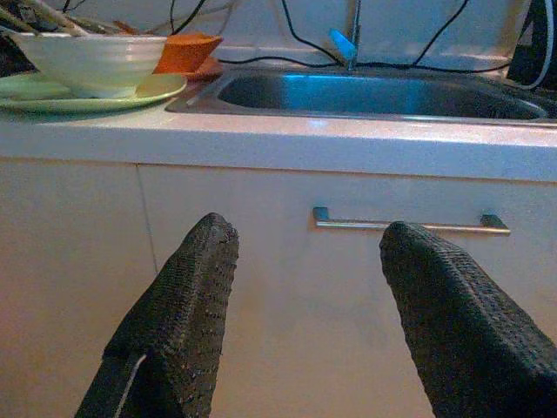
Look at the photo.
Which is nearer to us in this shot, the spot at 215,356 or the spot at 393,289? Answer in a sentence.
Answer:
Looking at the spot at 215,356 and the spot at 393,289, what sits nearer the lens is the spot at 215,356.
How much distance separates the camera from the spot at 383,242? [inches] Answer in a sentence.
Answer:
The camera sees the spot at 383,242 at a depth of 4.1 inches.
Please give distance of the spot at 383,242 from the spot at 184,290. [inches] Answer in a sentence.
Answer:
Measured point to point, the spot at 383,242 and the spot at 184,290 are 2.4 inches apart.
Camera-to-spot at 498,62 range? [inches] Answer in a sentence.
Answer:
The spot at 498,62 has a depth from the camera of 30.7 inches.
